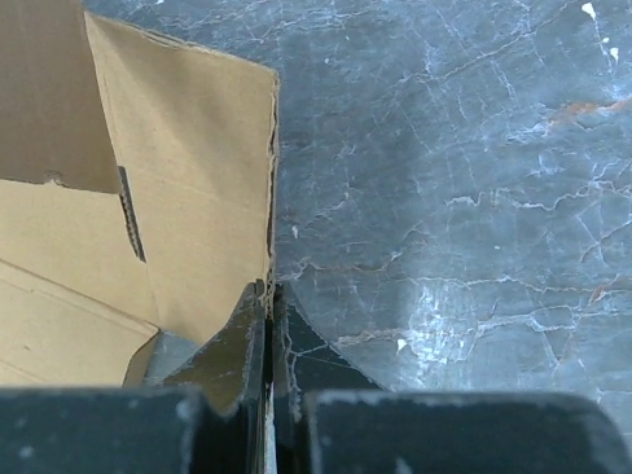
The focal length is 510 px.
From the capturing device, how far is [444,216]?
0.259m

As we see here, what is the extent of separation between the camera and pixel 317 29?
10.69 inches

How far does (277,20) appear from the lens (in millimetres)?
275

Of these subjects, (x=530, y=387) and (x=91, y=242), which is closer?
(x=530, y=387)

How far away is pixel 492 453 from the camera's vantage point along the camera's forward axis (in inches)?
1.30

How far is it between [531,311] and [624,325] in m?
0.041

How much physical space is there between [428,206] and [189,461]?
23.9 cm

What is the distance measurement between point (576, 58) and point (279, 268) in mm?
179

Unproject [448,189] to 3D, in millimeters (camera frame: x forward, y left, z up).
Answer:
(259, -66, 24)

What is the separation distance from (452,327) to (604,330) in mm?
68

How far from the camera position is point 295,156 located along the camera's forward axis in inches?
10.65

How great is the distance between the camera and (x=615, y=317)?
24.6 cm

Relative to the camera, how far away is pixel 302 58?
0.272 m

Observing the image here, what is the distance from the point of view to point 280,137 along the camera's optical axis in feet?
0.892

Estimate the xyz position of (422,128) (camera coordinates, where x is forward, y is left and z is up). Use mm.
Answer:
(262, -54, 55)

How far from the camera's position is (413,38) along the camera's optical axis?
0.867 feet

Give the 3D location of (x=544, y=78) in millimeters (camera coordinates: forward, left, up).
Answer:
(255, -111, 77)

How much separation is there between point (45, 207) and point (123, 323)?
0.257 ft

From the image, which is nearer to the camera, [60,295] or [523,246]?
[523,246]

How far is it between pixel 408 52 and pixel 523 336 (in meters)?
0.153

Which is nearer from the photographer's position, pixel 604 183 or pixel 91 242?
pixel 604 183
